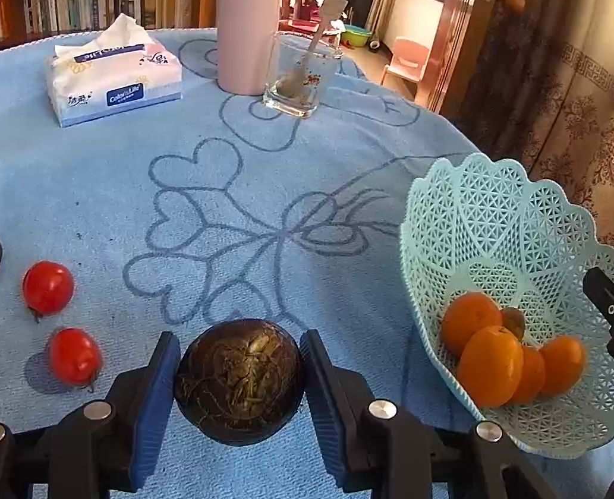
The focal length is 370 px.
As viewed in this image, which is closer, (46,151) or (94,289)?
(94,289)

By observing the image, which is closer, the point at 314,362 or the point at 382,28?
the point at 314,362

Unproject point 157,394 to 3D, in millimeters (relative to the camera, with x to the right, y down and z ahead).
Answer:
(-38, 38, 84)

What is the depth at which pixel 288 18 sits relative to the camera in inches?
97.81

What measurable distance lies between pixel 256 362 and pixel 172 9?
50.70 inches

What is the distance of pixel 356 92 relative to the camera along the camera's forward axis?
0.42 metres

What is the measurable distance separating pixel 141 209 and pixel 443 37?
1503 mm

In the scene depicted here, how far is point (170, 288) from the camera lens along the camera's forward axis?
19.0 cm

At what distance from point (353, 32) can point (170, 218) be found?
13.616 ft

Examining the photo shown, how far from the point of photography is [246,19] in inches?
11.81

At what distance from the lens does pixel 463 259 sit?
0.839 ft

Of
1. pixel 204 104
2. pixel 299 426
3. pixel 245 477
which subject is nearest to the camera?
pixel 245 477

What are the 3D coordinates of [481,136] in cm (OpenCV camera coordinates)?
(54.0, -33.0, 98.4)

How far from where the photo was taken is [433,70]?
1.38m

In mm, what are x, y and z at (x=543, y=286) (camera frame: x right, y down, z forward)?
(194, 29, 251)

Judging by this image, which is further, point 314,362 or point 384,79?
point 384,79

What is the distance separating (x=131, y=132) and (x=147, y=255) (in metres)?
0.14

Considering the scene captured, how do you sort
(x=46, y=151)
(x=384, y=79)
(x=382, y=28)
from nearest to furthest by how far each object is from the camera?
(x=46, y=151)
(x=384, y=79)
(x=382, y=28)

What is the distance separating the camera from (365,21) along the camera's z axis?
3825 mm

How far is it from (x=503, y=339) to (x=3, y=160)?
364 millimetres

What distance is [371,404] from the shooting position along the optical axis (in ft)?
0.27

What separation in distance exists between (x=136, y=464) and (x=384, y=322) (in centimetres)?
17.0

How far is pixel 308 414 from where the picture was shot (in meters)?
0.16
